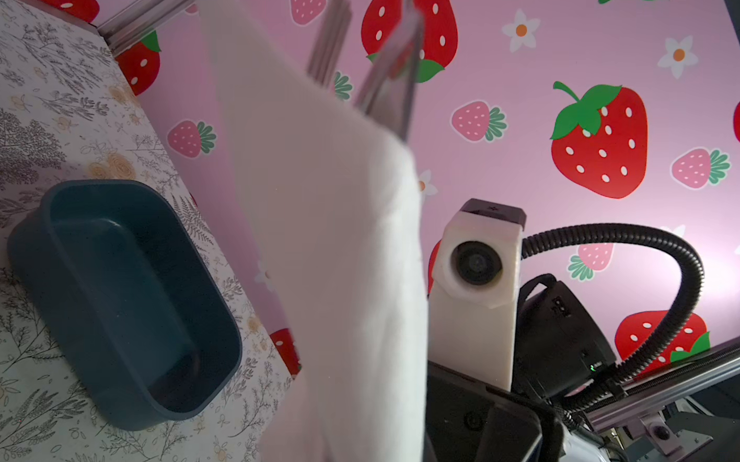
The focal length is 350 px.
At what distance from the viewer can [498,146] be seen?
0.623 metres

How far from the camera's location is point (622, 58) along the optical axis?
1.886ft

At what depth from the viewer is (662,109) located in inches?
22.83

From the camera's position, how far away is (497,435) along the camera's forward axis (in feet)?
0.427

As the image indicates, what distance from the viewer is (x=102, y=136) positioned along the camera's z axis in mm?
507

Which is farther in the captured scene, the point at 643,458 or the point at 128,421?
the point at 643,458

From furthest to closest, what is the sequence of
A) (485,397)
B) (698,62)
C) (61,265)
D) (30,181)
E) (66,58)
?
(698,62) → (66,58) → (30,181) → (61,265) → (485,397)

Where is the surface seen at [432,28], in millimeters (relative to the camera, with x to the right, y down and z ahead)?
(111, -331, 607)

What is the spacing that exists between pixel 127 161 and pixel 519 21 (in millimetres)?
658

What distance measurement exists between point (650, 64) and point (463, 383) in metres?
0.687

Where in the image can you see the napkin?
(334, 236)

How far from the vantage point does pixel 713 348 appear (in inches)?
25.50

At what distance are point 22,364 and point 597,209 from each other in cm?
78.7

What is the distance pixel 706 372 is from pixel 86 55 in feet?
3.855

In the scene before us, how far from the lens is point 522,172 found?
2.053ft

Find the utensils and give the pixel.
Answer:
(389, 63)

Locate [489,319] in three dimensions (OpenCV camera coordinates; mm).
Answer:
(53, 37, 152)

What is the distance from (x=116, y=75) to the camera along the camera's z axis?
1.946ft

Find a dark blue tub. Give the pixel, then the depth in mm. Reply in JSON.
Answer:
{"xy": [117, 301], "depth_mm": 412}

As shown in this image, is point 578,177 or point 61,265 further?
point 578,177
